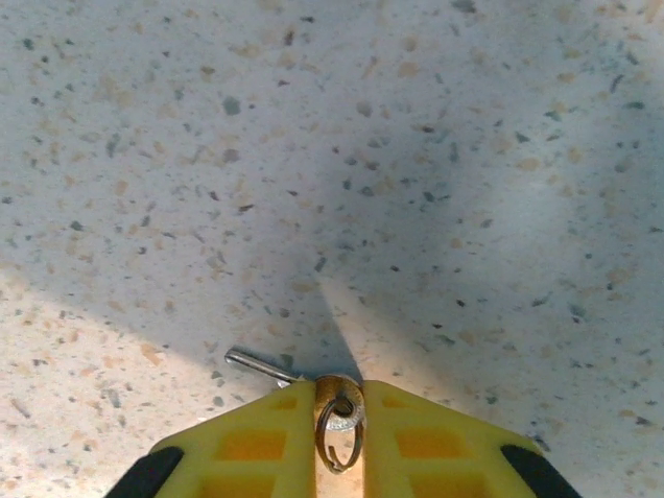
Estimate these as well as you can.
Tell me the distance between the camera and the spot at pixel (577,97).
7.9 centimetres
Find the distance between the spot at pixel (330,207) and the camera.
8.8 centimetres
From the camera, how far is the spot at pixel (566,89)?
7.9 centimetres
Give an estimate of the distance between the spot at pixel (330,207) and the spot at pixel (352,383).
3.9 centimetres
Judge whether the spot at pixel (112,426) lies more than 7.8 centimetres away from the camera.
Yes
Depth of the spot at pixel (352,383) from the viewer?
9.1 centimetres
Find the depth of the spot at pixel (575,303).
8.5 centimetres
